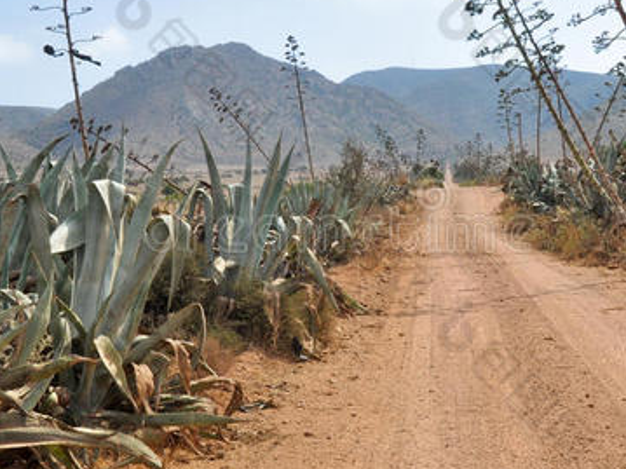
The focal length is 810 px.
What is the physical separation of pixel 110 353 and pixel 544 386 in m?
2.98

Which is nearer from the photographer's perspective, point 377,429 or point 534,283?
point 377,429

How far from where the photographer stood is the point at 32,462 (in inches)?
134

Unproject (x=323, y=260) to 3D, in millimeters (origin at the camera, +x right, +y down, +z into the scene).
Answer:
(142, 345, 10664)

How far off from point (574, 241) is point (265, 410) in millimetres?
8879

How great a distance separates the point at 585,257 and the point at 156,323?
8.11 metres

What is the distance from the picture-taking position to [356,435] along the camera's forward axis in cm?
455

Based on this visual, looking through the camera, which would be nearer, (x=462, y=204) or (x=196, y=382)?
(x=196, y=382)

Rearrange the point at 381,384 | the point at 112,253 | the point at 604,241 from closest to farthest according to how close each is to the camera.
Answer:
the point at 112,253
the point at 381,384
the point at 604,241

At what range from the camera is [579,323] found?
7.31m

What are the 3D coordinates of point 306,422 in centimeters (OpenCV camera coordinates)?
(-4, 112, 482)

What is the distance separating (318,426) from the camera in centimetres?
474

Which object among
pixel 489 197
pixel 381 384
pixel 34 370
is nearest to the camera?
pixel 34 370

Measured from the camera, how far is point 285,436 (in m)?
4.55

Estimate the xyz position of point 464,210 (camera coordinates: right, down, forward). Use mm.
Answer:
(4928, -791, 25982)

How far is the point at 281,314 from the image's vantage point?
6657 millimetres

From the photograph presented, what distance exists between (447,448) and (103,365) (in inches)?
70.3

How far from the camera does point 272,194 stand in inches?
262

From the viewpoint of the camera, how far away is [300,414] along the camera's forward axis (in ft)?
16.4

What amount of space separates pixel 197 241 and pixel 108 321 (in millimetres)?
2929

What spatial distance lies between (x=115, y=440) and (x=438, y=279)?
25.6ft

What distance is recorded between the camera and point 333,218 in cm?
1090

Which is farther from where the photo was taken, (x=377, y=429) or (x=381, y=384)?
(x=381, y=384)
